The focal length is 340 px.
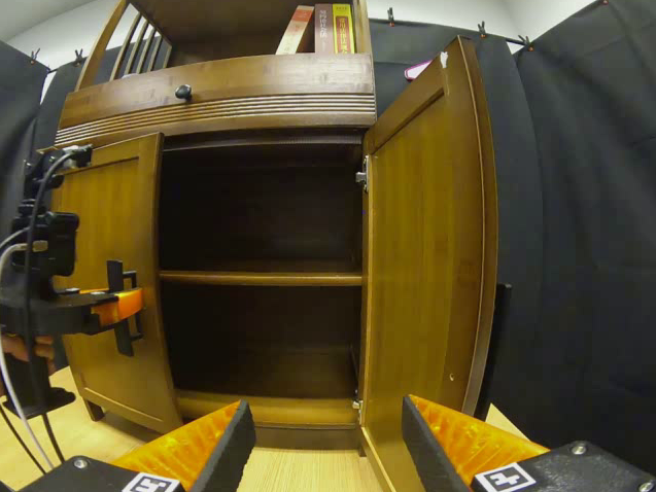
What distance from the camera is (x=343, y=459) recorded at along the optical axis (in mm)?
472

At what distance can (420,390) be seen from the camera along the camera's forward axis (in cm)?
24.2

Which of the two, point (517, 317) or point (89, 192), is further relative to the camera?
point (517, 317)

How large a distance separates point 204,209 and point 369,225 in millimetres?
554

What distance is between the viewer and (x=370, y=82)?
439 mm

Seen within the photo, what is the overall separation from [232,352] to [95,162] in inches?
24.63

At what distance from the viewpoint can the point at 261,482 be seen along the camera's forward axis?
15.62 inches

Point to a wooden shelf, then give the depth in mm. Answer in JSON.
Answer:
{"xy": [261, 278], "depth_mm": 468}

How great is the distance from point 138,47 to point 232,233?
0.667m

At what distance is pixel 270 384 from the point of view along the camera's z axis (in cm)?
63.5

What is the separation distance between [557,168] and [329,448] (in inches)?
43.57

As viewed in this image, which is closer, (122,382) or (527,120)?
(122,382)

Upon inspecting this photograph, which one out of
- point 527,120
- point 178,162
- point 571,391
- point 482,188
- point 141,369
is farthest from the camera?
point 527,120

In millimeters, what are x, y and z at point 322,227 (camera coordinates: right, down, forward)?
(-13, -52, 829)

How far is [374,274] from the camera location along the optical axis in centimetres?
42.7

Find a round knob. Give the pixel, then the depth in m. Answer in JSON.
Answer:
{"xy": [182, 92], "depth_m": 0.412}

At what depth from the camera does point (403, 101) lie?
26.7 centimetres

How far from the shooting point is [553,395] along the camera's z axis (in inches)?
31.44

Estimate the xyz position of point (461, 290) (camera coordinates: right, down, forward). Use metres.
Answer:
(0.080, 0.030, 0.184)
